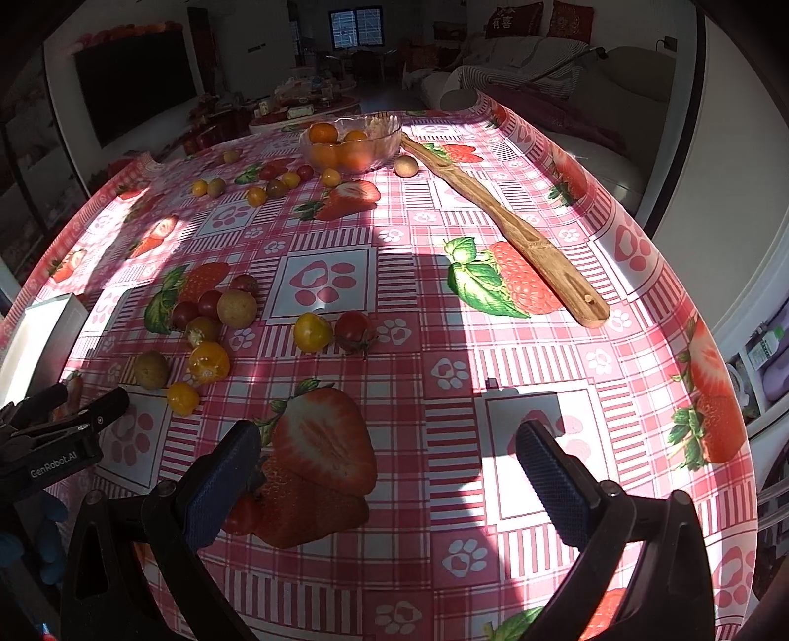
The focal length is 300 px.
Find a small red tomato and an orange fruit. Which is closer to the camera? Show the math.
Small red tomato: at (354, 332), depth ~ 15.4 cm
Orange fruit: at (321, 132), depth ~ 29.9 cm
Comparison: 15.4 < 29.9
Closer: small red tomato
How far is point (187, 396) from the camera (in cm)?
14.2
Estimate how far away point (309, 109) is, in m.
1.337
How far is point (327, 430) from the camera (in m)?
0.141
